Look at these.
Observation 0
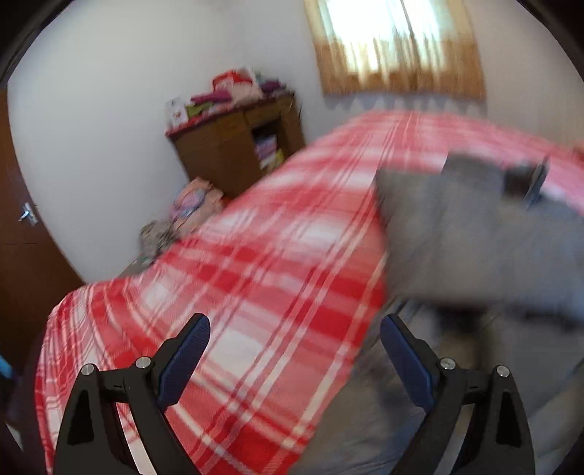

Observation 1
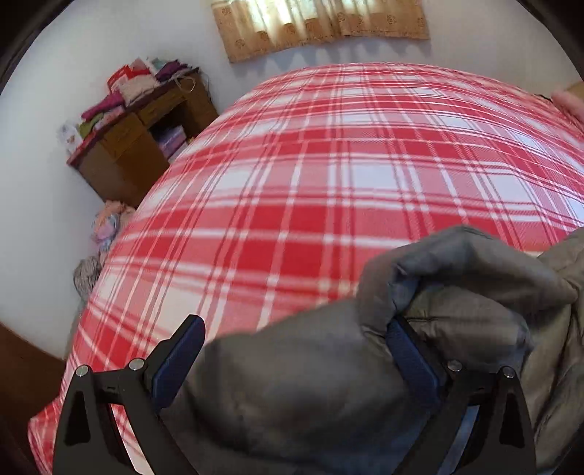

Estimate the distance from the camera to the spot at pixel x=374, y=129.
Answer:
27.0 centimetres.
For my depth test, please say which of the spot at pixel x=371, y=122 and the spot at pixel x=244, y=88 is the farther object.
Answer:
The spot at pixel x=244, y=88.
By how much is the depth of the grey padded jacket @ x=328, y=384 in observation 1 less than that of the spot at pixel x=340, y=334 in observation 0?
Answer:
7.7 centimetres.
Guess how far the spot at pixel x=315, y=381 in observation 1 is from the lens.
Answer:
9.6 centimetres.
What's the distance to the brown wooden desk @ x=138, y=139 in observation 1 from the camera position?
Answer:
101.8 centimetres.
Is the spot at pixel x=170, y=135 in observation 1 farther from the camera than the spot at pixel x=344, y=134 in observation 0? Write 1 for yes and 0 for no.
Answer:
1
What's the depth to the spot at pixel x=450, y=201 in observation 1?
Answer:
16.9 centimetres.
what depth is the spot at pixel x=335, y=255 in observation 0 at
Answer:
24.3 centimetres.
